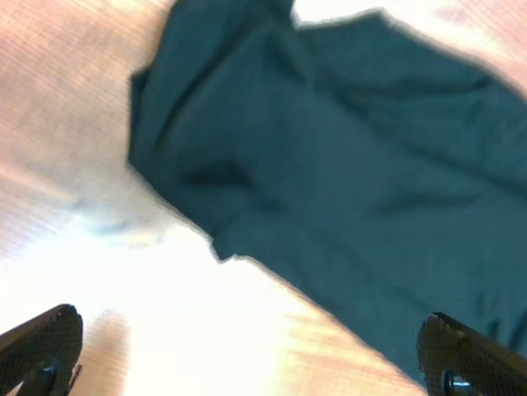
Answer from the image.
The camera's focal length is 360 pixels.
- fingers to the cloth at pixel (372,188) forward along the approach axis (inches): 8.6
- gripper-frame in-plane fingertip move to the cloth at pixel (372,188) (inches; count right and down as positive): 4.2, 2.3
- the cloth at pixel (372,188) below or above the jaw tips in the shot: above
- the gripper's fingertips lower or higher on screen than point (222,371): higher
